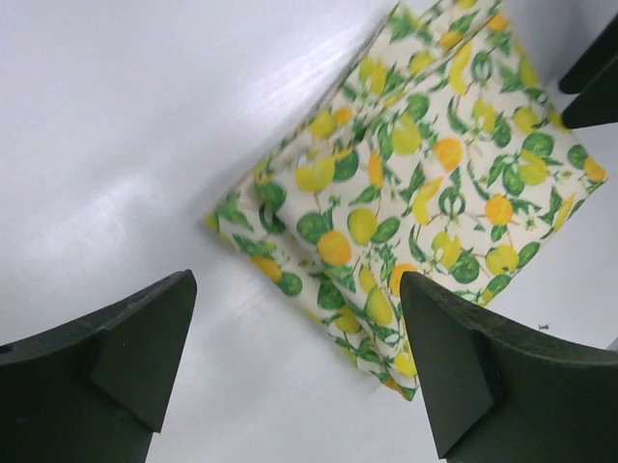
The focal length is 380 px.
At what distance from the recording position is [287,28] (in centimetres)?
21.1

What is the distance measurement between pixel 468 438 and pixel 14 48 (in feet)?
0.80

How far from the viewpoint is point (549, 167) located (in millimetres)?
255

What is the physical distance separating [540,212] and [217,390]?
9.75 inches

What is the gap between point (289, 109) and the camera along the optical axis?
21.7cm

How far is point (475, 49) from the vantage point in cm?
23.0

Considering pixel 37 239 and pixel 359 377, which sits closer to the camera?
pixel 37 239

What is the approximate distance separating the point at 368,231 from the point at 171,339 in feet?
0.42

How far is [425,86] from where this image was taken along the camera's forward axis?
22.8cm

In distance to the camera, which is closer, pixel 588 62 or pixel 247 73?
pixel 247 73

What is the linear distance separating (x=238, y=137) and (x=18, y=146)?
109 mm

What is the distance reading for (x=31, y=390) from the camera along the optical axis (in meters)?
0.06

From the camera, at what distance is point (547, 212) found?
255mm

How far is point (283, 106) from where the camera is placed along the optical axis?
0.22 meters

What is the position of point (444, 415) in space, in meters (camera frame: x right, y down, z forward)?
(0.038, 0.050, 0.100)

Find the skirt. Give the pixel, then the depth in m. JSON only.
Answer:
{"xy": [425, 184], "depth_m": 0.235}

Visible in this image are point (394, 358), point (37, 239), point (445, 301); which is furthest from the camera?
point (394, 358)

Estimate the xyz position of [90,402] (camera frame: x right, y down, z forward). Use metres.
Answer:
(-0.047, 0.037, 0.078)
